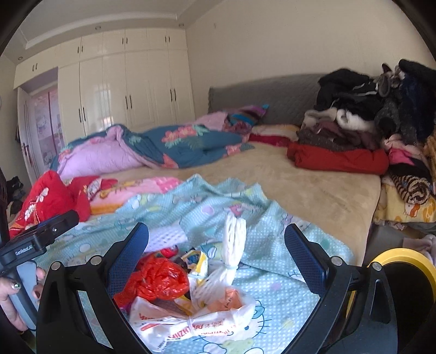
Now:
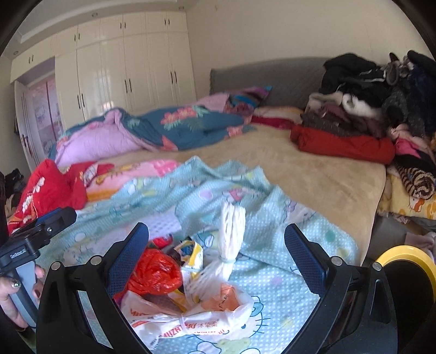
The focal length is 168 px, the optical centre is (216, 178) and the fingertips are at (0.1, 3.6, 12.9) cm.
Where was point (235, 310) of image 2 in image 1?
[240, 308]
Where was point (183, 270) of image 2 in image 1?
[190, 277]
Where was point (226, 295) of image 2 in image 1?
[230, 298]
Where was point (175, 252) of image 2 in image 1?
[181, 261]
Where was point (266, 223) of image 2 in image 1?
[265, 235]
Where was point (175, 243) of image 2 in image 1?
[180, 253]
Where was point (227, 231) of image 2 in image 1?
[230, 240]
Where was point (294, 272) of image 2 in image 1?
[292, 277]
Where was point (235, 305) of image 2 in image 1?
[239, 305]
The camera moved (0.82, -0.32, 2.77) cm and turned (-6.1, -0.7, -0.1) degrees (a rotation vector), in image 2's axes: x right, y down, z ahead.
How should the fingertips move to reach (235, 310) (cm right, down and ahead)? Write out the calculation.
In image 1: (240, 308)
Lens distortion: large, but it has little effect on this depth
Corrected for the turn = (240, 308) rotated by (6.1, 0.7, 0.1) degrees = (240, 282)
Shift in y = 282 − 310 = -28 px
Pixels from centre = 282 − 178 = 104 px
Depth = (focal length × move down − pixels from centre × move ahead) ÷ shift = (168 × (-0.32) − 104 × 2.77) ÷ (-28) = (-53.76 − 288.08) ÷ (-28) = -341.84 ÷ (-28) = 12.2 cm
Right of the camera ≈ 1.8 cm
Down from the camera ≈ 12.5 cm
Offset = (right, down, depth) − fingertips = (1.8, 12.5, 12.2) − (0.1, 3.6, 12.9) = (1.7, 8.9, -0.7) cm
Between the fingers? no
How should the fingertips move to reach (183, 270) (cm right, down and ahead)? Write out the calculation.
In image 1: (190, 277)
Lens distortion: too large to triangulate
Estimated depth ≈ 19.0 cm
Right of the camera ≈ -4.3 cm
Down from the camera ≈ 11.8 cm
Offset = (right, down, depth) − fingertips = (-4.3, 11.8, 19.0) − (0.1, 3.6, 12.9) = (-4.4, 8.2, 6.1) cm
Between the fingers? no
